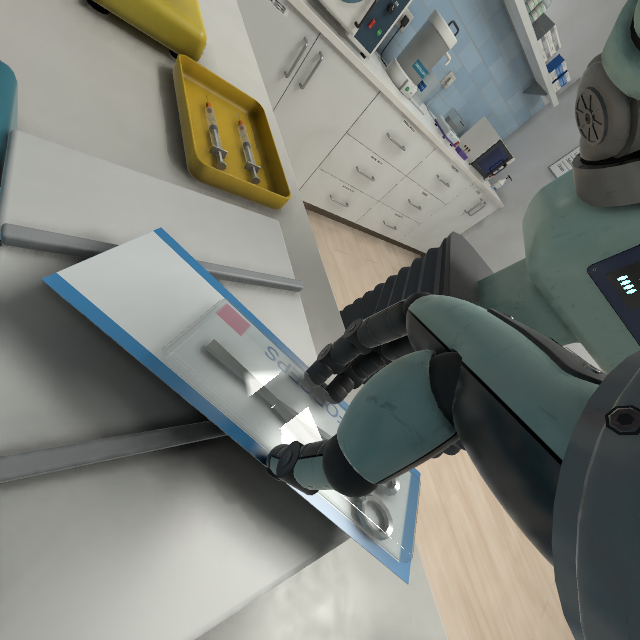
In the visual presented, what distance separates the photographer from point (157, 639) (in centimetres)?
11.0

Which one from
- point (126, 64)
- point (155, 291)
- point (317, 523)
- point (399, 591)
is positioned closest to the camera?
point (155, 291)

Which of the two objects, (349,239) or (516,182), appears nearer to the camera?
(349,239)

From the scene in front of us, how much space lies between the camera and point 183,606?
4.67 inches

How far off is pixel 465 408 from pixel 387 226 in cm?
261.2

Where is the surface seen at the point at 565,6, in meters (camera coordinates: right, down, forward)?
(1.522, -1.943, 1.886)

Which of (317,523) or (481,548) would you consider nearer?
(317,523)

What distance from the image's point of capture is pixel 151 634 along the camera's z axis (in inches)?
4.32

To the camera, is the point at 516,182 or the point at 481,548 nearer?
the point at 481,548

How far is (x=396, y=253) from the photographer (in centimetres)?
287.1

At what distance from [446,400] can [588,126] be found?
0.43m

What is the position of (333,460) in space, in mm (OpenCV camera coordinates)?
(4, 40, 87)

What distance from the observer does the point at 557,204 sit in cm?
41.2

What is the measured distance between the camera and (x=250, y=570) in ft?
0.45

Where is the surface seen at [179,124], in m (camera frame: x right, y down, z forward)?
(-0.157, -0.219, 0.341)

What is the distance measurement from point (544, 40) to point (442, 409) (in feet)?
9.25

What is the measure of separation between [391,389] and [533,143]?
3433 millimetres

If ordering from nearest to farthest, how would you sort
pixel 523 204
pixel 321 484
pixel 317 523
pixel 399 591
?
pixel 321 484 < pixel 317 523 < pixel 399 591 < pixel 523 204

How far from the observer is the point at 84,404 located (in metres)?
0.13

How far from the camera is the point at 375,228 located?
97.59 inches

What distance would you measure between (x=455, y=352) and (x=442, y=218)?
2.87 metres

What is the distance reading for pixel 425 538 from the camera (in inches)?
57.70

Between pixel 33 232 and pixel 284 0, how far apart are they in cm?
145.2
